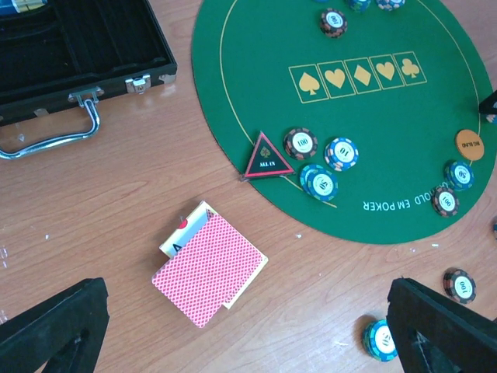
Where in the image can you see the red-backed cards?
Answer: column 210, row 269
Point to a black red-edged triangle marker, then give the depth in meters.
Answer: column 268, row 160, 0.355m
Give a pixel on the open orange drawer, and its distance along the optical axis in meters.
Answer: I don't see an open orange drawer.
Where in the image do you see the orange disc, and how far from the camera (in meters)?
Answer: column 469, row 144, 0.449m
